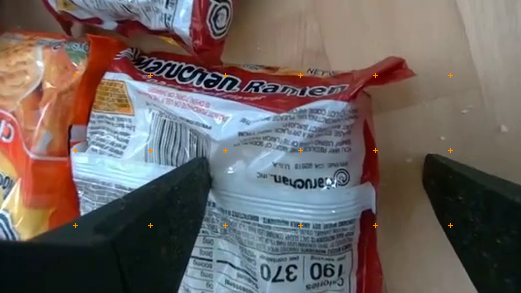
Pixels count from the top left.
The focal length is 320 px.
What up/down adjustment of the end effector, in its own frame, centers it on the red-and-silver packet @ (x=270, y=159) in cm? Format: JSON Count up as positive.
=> {"up_cm": 1.0}
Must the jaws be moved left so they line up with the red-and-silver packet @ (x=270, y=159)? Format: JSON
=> {"estimate": true}
